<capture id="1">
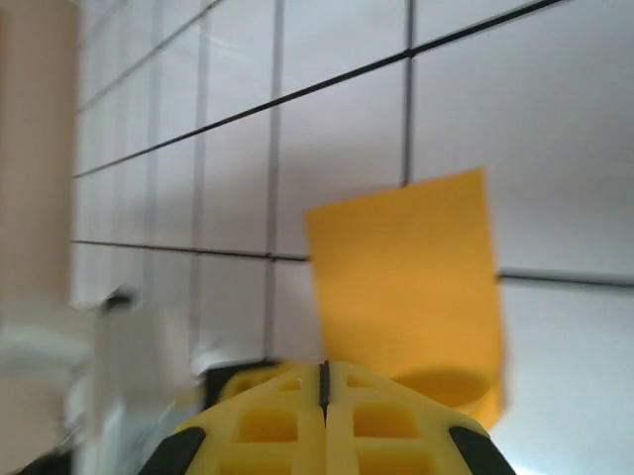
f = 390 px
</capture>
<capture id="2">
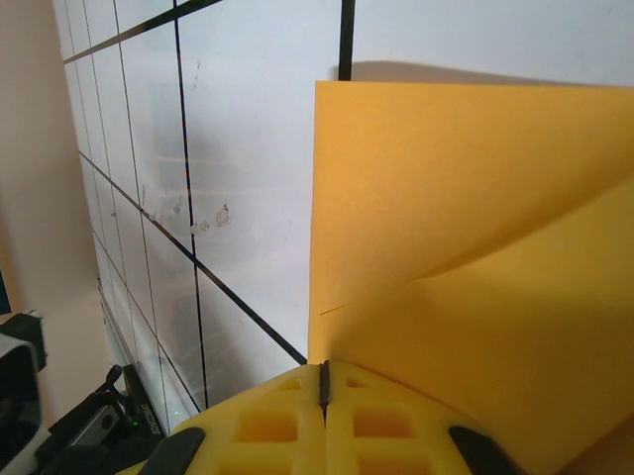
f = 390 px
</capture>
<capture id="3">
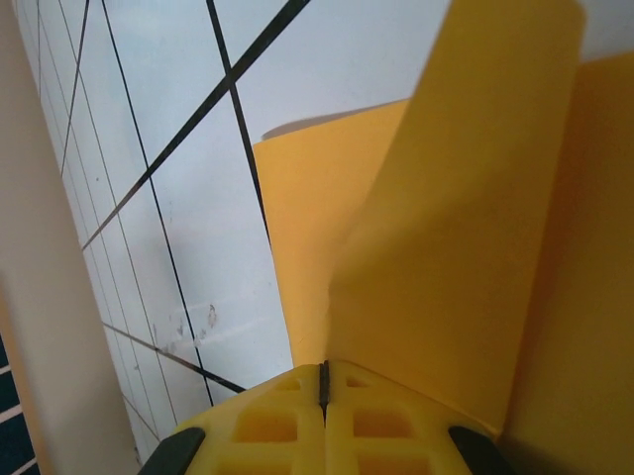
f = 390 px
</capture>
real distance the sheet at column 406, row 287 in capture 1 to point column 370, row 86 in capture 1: 4.0 inches
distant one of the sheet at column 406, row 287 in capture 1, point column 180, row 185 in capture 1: point column 180, row 185 in capture 1
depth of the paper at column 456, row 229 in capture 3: 2.3 inches
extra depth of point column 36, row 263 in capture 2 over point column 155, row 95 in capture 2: 13.6 inches
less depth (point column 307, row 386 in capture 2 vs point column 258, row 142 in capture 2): point column 307, row 386 in capture 2
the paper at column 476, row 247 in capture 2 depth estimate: 2.4 inches
